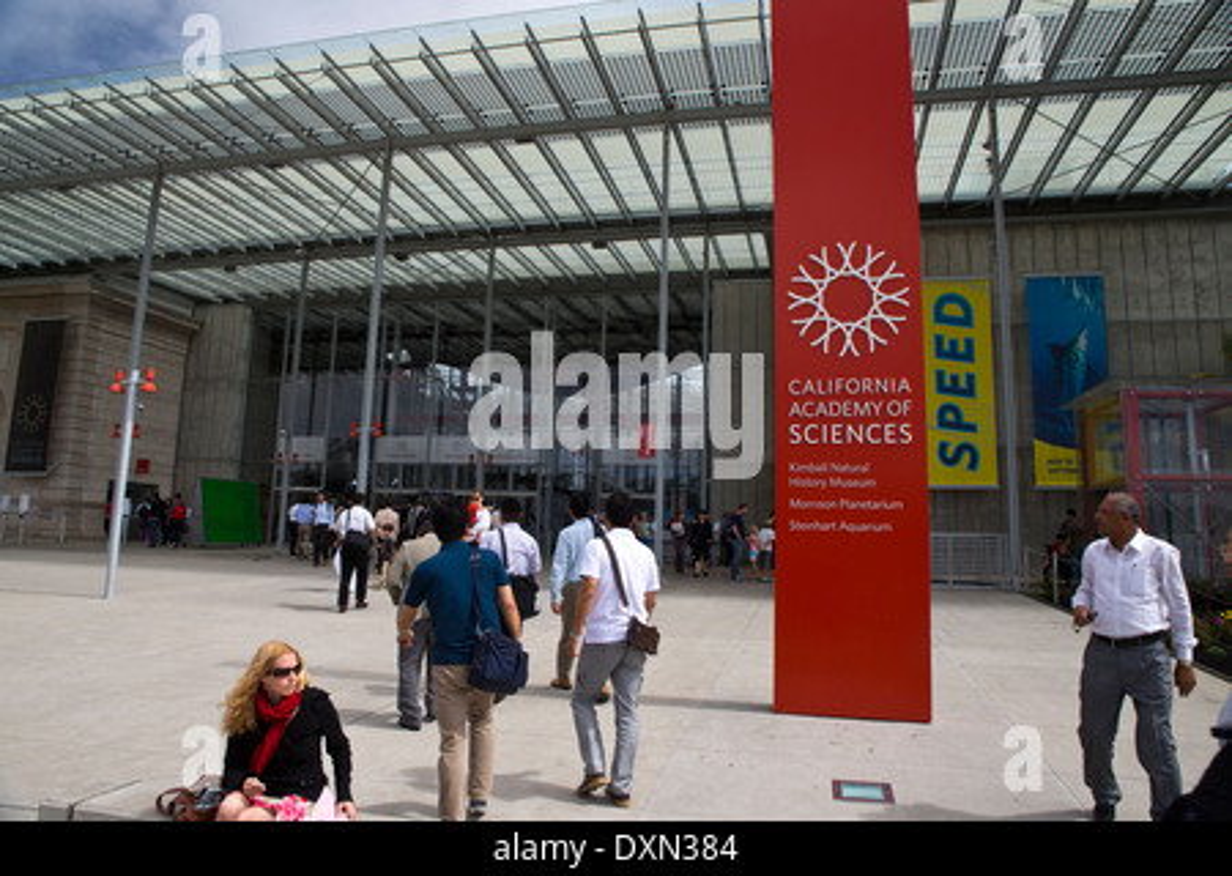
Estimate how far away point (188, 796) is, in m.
2.902
